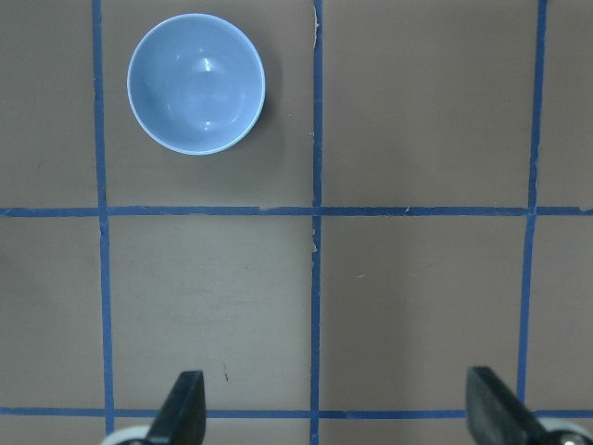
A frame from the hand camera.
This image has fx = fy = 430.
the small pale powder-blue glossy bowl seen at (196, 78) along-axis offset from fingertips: 32cm
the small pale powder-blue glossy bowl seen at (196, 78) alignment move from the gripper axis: left by 13cm / up by 18cm
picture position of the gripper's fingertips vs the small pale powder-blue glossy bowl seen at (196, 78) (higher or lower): lower
